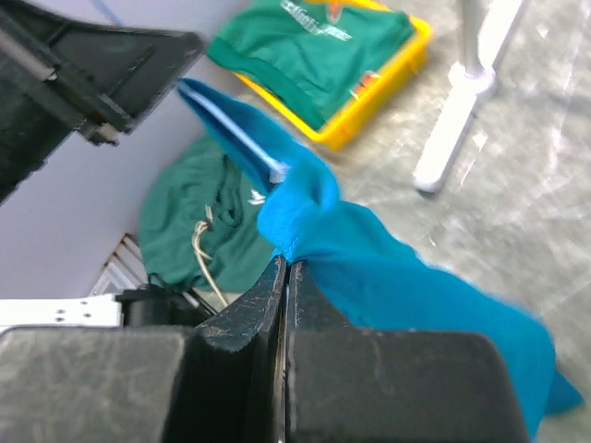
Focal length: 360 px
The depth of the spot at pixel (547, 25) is 52.6 cm.
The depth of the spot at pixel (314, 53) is 66.3 cm.
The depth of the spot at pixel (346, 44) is 61.7 cm.
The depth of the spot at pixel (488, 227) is 45.9 cm.
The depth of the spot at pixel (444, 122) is 51.9 cm.
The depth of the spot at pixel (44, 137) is 21.7 cm.
